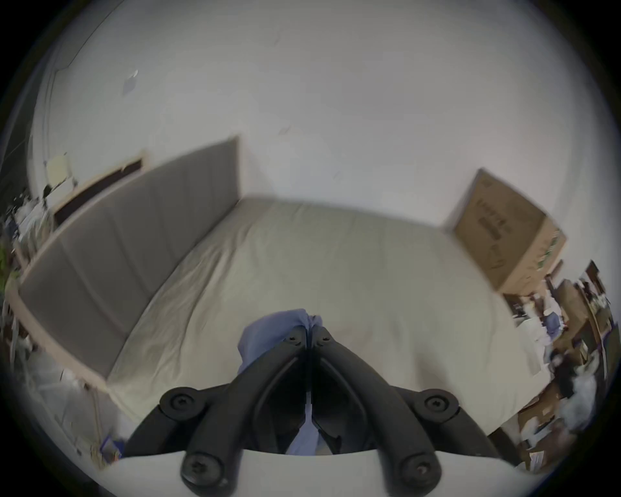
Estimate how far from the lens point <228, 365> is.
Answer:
approximately 36.0 cm
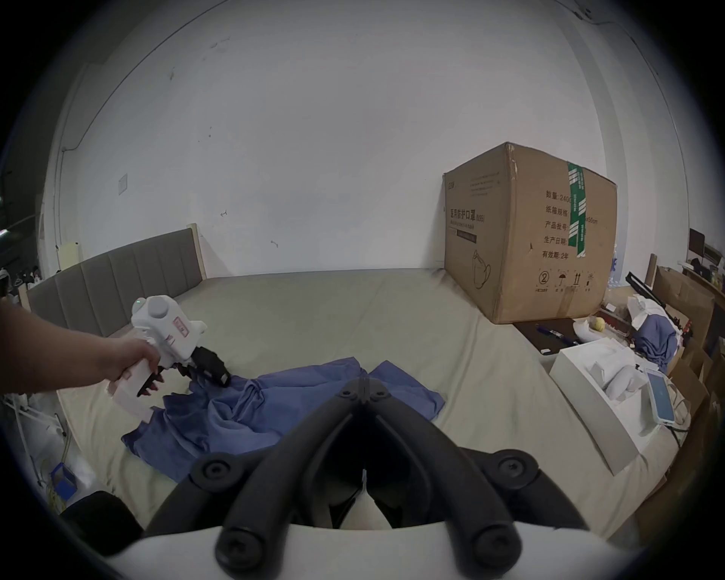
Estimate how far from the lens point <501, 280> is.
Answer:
approximately 50.0 cm
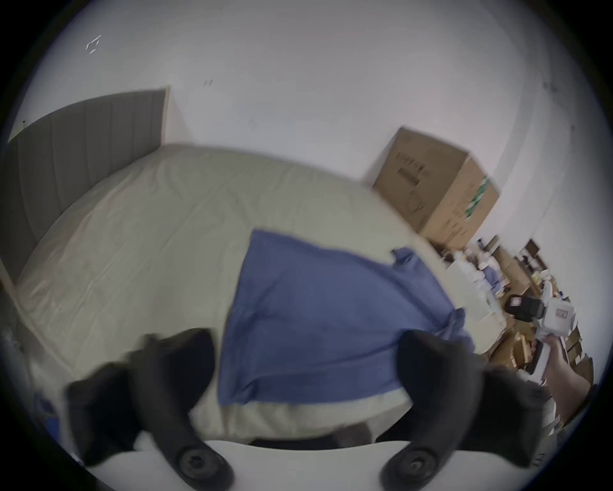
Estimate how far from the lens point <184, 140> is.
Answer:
approximately 84.9 cm
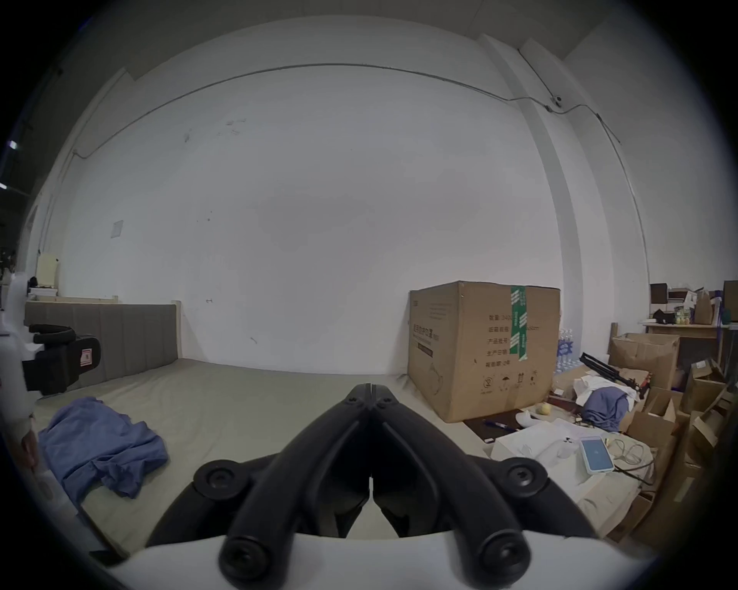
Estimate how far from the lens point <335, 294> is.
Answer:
approximately 123.7 cm
